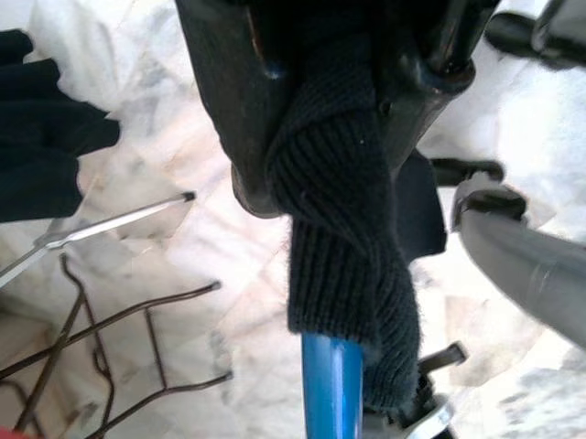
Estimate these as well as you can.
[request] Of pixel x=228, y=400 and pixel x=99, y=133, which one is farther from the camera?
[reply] pixel x=228, y=400
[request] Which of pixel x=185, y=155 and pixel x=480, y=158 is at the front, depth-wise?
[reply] pixel x=480, y=158
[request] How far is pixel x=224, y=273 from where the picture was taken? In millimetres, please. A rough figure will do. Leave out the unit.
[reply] 1134
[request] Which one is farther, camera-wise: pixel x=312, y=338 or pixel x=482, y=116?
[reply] pixel x=482, y=116
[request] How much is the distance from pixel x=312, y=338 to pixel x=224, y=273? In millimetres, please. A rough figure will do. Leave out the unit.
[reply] 1095
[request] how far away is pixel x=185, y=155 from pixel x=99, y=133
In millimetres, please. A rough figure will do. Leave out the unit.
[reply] 213
